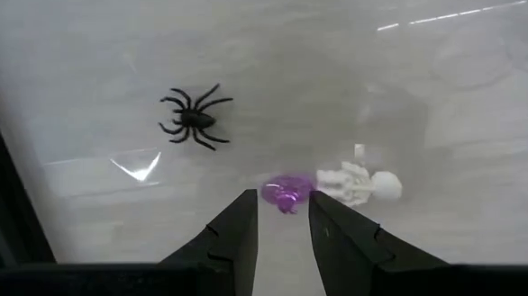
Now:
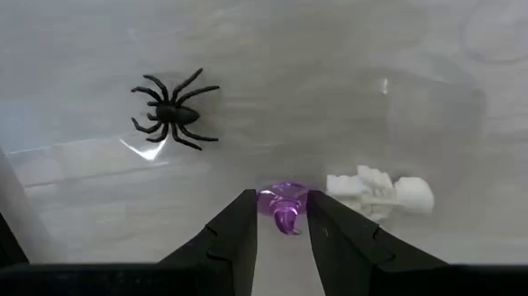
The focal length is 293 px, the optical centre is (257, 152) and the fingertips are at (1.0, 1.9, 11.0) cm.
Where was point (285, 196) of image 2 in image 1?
[285, 186]
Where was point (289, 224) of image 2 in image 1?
[288, 207]
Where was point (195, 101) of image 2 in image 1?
[212, 110]
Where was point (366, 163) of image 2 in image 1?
[348, 159]
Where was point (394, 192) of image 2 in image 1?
[370, 181]
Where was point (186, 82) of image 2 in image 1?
[206, 94]
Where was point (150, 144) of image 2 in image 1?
[172, 145]
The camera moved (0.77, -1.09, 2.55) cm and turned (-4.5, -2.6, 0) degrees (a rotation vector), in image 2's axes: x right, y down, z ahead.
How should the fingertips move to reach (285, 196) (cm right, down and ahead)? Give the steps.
Same point in image 1: (285, 186)
Lens distortion: small
Without the rotation = (285, 186) rotated by (4.5, 2.6, 0) degrees = (298, 163)
Disparity in y = 163 - 196 = -33 px
Pixels from centre = 163 - 152 = 11 px
Depth = (focal length × move down - pixels from centre × move ahead) / disparity = (293 × (-1.09) - 11 × 2.55) / (-33) = (-319.37 - 28.05) / (-33) = -347.42 / (-33) = 10.5 cm
Right of the camera = (x - centre x) × depth / focal length = (285 - 257) × 10.5 / 293 = 1.0 cm
Down from the camera = (y - centre y) × depth / focal length = (196 - 152) × 10.5 / 293 = 1.6 cm
Offset = (right, down, depth) - fingertips = (1.0, 1.6, 10.5) - (1.0, 1.9, 11.0) = (0.0, -0.3, -0.5) cm
Would the fingertips close on that exact spot? yes
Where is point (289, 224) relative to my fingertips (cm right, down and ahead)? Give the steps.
Same point in image 1: (288, 207)
Lens distortion: small
Without the rotation = (288, 207) rotated by (4.5, 2.6, 0) degrees = (301, 184)
Disparity in y = 184 - 224 = -40 px
Pixels from centre = 184 - 152 = 32 px
Depth = (focal length × move down - pixels from centre × move ahead) / disparity = (293 × (-1.09) - 32 × 2.55) / (-40) = (-319.37 - 81.6) / (-40) = -400.97 / (-40) = 10.0 cm
Right of the camera = (x - centre x) × depth / focal length = (289 - 257) × 10.0 / 293 = 1.1 cm
Down from the camera = (y - centre y) × depth / focal length = (224 - 152) × 10.0 / 293 = 2.5 cm
Offset = (right, down, depth) - fingertips = (1.1, 2.5, 10.0) - (1.0, 1.9, 11.0) = (0.1, 0.6, -1.0) cm
Would the fingertips close on that exact spot? yes
